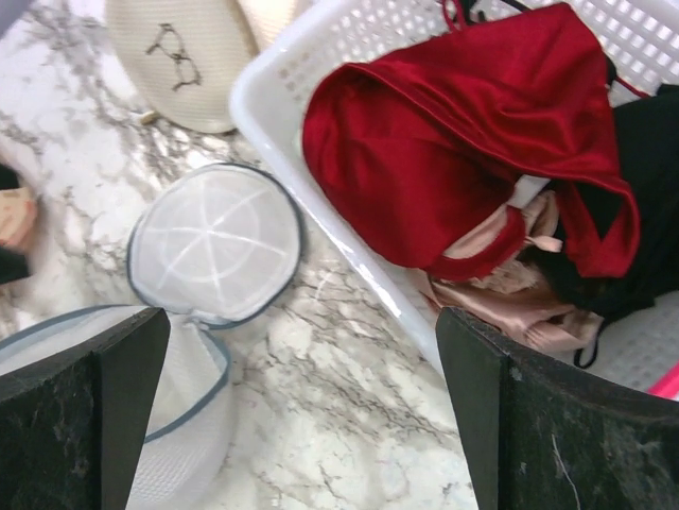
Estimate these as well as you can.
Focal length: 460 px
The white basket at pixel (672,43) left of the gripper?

Nope.

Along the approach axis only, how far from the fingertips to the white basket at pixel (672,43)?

8.2 in.

